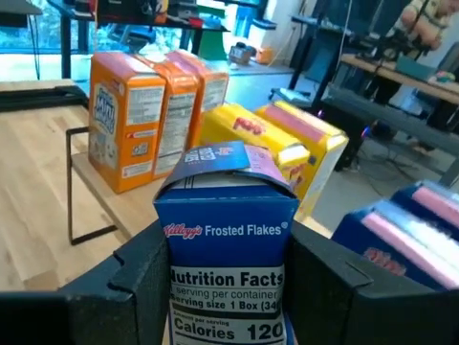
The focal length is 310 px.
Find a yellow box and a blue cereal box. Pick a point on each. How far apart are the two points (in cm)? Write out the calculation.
Yellow box: pixel (231, 124), depth ≈ 22.5 cm
Blue cereal box: pixel (225, 201), depth ≈ 8.3 cm
Offset across the image ≈ 4.7 cm
Depth offset = 22.5 − 8.3 = 14.2 cm
Total distance = √(offset across the image² + depth offset²) = √(4.7² + 14.2²) = 15.0 cm
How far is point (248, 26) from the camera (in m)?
4.898
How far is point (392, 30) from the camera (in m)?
2.594
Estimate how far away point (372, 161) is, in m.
3.051
